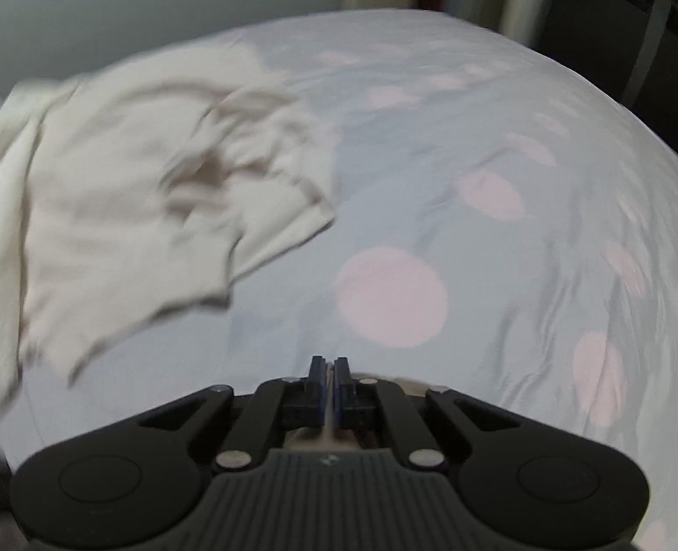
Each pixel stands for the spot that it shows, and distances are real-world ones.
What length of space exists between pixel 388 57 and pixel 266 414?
1.894 ft

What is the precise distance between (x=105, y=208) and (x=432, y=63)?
54.5 cm

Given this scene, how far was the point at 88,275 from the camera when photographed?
0.563 feet

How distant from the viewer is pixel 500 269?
21.9 centimetres

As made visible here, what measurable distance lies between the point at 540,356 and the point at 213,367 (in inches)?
7.92

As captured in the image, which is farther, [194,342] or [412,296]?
[412,296]

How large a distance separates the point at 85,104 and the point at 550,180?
0.479 metres

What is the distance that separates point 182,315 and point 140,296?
0.029 metres

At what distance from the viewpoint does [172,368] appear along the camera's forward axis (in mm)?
161

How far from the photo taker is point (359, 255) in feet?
0.702

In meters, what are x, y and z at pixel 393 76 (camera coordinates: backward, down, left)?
(-0.413, -0.291, -0.081)

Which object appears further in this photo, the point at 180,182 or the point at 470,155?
the point at 470,155

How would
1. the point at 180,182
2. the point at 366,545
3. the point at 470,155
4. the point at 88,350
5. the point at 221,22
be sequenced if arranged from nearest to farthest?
1. the point at 366,545
2. the point at 88,350
3. the point at 180,182
4. the point at 470,155
5. the point at 221,22

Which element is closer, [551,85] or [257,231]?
[257,231]

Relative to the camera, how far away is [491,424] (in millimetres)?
71

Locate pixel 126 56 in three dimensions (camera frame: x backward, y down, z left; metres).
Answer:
(-0.942, -0.943, 0.886)

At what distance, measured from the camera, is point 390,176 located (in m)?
0.266

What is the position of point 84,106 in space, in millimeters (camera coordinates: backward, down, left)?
(-205, -159, 232)

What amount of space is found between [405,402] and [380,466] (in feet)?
0.101

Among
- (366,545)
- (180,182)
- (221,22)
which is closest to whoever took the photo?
(366,545)

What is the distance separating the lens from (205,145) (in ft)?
0.619

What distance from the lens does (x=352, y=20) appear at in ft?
2.175

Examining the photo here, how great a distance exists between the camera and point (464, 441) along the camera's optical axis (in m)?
0.061
